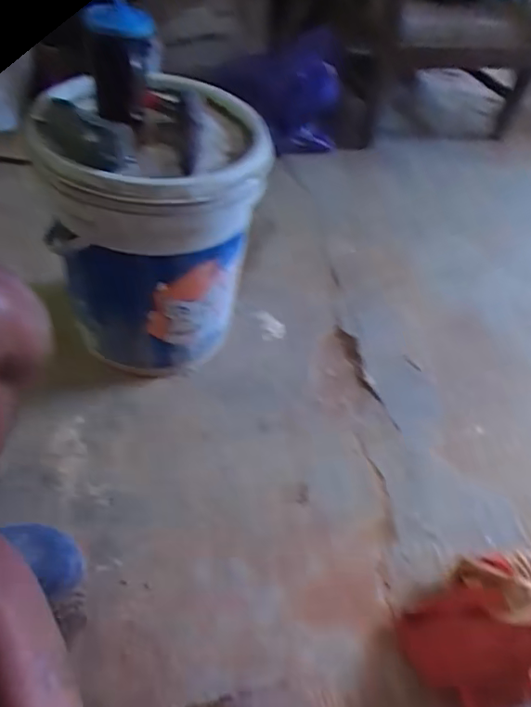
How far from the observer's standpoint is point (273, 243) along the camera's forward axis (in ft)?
3.97

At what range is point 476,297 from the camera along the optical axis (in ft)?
3.61

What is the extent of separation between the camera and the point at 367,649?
2.123 ft

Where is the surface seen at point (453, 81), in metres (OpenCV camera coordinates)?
(0.544, -0.789, 1.537)

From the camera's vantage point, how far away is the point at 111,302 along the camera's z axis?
2.583ft

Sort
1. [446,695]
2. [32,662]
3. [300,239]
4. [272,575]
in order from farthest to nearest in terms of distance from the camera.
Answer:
[300,239], [272,575], [446,695], [32,662]

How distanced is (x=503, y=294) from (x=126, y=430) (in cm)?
79.8

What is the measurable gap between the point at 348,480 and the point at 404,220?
71.7 centimetres

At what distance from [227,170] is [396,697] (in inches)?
25.87

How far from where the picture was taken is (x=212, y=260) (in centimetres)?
72.1

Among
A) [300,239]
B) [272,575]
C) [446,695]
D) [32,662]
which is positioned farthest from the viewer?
[300,239]

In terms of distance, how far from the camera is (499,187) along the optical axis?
4.253ft

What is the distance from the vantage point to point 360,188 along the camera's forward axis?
53.61 inches

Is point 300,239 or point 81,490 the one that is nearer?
point 81,490

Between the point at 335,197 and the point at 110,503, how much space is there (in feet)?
3.03

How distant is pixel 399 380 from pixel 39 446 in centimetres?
60.6

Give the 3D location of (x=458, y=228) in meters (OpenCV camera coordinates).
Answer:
(0.448, -0.290, 1.234)

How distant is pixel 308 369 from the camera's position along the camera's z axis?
0.95 m

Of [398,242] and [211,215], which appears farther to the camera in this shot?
[398,242]

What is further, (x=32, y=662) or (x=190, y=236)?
(x=190, y=236)

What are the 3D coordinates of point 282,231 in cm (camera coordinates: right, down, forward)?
(3.9, -27.9, 121.2)

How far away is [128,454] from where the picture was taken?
0.77 metres

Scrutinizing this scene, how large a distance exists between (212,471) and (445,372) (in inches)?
18.92
